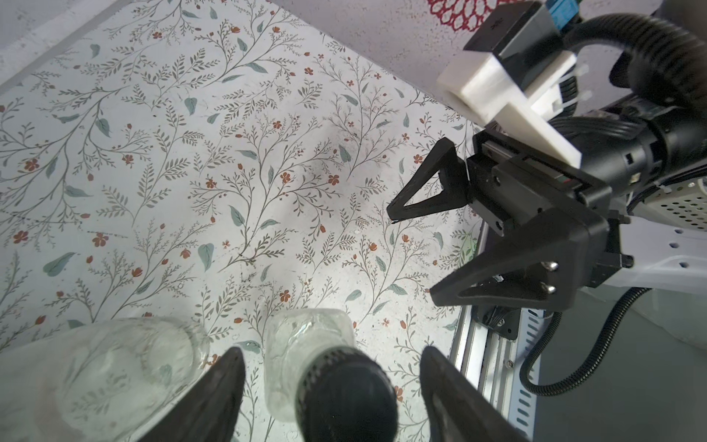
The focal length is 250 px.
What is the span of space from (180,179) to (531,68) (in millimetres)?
381

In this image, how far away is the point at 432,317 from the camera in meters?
0.351

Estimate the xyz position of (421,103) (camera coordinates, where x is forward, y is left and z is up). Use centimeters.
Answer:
(47.5, -16.4, 20.7)

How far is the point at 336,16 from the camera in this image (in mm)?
507

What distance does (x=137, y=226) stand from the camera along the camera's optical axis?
1.026 feet

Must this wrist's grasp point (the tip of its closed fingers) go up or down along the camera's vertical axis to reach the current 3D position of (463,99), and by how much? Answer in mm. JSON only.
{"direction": "up", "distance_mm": 107}

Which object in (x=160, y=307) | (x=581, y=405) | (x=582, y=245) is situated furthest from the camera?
(x=581, y=405)

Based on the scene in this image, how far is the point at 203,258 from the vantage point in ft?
1.037

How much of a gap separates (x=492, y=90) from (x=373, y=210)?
10.61 inches

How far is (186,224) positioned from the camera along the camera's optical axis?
1.066 ft

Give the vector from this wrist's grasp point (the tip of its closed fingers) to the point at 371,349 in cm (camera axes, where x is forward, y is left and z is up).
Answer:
(22.6, -4.6, -10.9)

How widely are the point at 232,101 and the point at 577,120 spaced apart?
0.415 metres

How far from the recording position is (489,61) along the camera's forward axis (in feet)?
0.378

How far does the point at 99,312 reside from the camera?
10.96 inches

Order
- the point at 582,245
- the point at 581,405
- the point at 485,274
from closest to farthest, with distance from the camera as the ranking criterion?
the point at 582,245
the point at 485,274
the point at 581,405

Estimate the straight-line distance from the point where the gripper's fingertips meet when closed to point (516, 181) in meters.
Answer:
0.138

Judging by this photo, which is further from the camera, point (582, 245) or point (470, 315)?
point (470, 315)

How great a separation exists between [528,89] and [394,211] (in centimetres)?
12.8

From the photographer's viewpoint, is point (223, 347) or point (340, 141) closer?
point (223, 347)

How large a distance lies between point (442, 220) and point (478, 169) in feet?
0.720

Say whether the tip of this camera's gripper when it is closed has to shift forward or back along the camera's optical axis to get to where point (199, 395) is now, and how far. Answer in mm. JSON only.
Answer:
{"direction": "back", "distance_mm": 26}

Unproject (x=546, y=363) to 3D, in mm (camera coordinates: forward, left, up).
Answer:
(359, -307, -198)

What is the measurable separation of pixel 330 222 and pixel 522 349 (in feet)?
1.094

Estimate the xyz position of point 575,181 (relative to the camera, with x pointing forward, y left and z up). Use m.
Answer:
(0.130, -0.126, 0.018)

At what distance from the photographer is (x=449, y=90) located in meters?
0.131

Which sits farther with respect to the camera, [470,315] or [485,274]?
[470,315]

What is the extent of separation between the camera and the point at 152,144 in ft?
1.142
